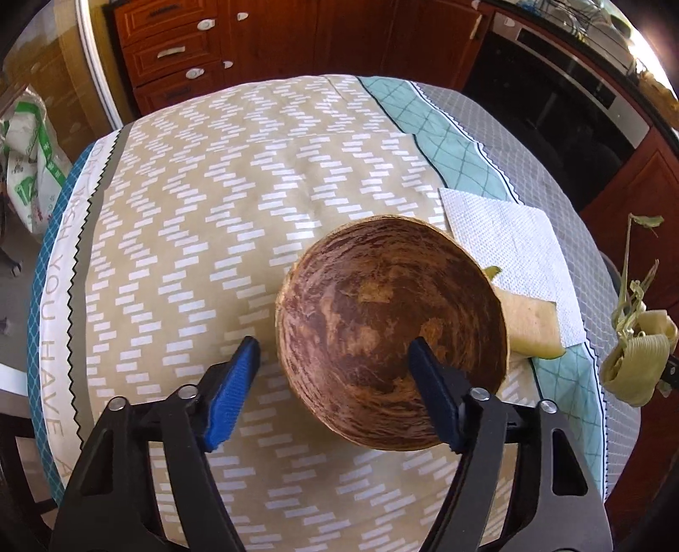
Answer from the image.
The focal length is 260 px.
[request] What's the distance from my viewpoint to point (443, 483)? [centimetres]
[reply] 9.6 centimetres.
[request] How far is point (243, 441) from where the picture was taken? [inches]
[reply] 3.9 inches.
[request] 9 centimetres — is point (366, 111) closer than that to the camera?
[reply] No.
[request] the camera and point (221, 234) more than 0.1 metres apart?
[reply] Yes.
